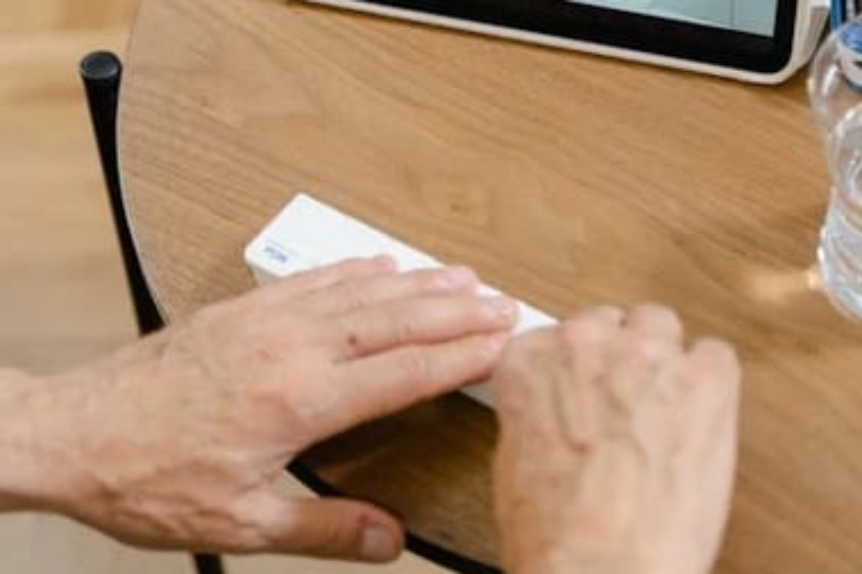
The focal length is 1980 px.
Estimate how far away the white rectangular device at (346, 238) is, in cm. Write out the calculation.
Opposite edges: (244, 255), (491, 394)
True size ≈ 15.3 cm
Apparent size = √((491 − 244)² + (394 − 255)²) = 283 px
Distance from the camera = focal length × true size ÷ apparent size = 1980 × 15.3 ÷ 283 = 107.0 cm
